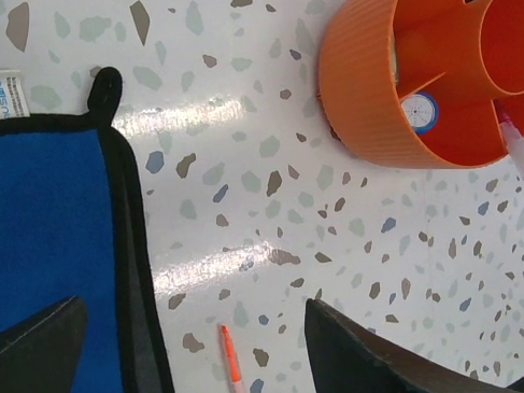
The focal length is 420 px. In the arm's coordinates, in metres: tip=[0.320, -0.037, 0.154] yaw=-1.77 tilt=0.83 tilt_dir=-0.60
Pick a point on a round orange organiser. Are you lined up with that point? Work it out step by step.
Round orange organiser: at (507, 57)
Going straight down, the gripper lands at: (119, 255)
Gap right in the image ≈ 0.242 m
Gap up in the image ≈ 0.131 m
Image right, in the arm's axes = (cos(yaw), sin(yaw)) = (cos(-1.77), sin(-1.77)) = (-0.198, -0.980)
Image up, in the arm's axes = (-sin(yaw), cos(yaw)) = (0.980, -0.198)
Move = gap right · image right + gap up · image up = 0.242 · (-0.198, -0.980) + 0.131 · (0.980, -0.198) = (0.080, -0.263) m
Target = tip + move = (0.320, -0.037) + (0.080, -0.263) = (0.400, -0.300) m
Distance to move = √(0.080² + (-0.263)²) = 0.275 m
Lined up (within 0.02 m)? 0.275 ≥ 0.02, so no
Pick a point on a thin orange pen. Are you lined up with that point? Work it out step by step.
Thin orange pen: at (232, 362)
Going straight down, the gripper lands at: (119, 255)
Gap right in the image ≈ 0.085 m
Gap up in the image ≈ -0.088 m
Image right, in the arm's axes = (cos(yaw), sin(yaw)) = (cos(-1.77), sin(-1.77)) = (-0.198, -0.980)
Image up, in the arm's axes = (-sin(yaw), cos(yaw)) = (0.980, -0.198)
Move = gap right · image right + gap up · image up = 0.085 · (-0.198, -0.980) + (-0.088) · (0.980, -0.198) = (-0.103, -0.066) m
Target = tip + move = (0.320, -0.037) + (-0.103, -0.066) = (0.217, -0.103) m
Distance to move = √((-0.103)² + (-0.066)²) = 0.122 m
Lined up (within 0.02 m)? 0.122 ≥ 0.02, so no
